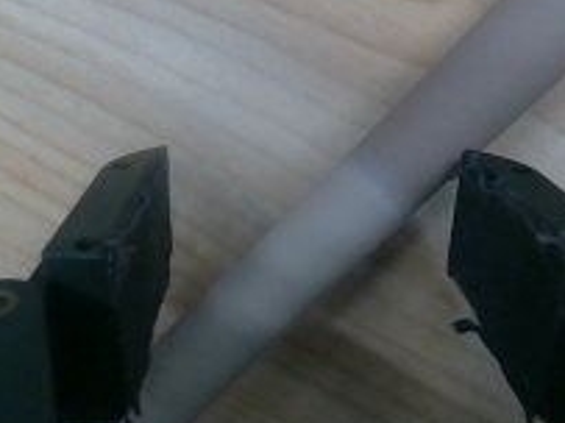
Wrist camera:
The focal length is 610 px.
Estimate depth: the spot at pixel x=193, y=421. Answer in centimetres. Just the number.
10.6

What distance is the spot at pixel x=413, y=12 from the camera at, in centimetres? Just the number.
13.1

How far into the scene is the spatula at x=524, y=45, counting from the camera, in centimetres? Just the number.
11.7

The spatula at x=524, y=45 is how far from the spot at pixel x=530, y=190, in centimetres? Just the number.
4.7

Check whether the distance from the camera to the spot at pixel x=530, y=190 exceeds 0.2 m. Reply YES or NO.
NO

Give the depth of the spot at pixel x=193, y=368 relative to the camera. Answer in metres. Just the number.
0.097

